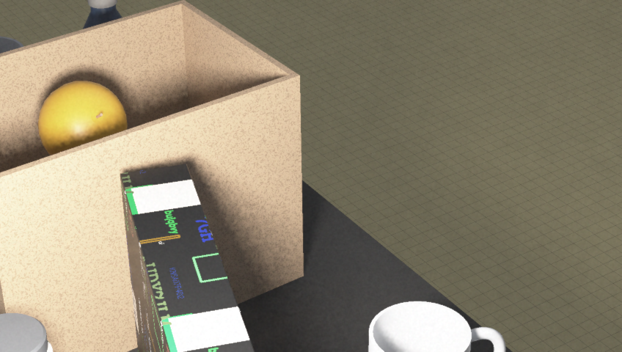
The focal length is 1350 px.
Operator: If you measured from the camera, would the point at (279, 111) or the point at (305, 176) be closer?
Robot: the point at (279, 111)
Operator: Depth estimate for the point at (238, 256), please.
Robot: 4.1 ft
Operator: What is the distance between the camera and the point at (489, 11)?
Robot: 11.3 ft
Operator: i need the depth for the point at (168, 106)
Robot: 4.5 ft
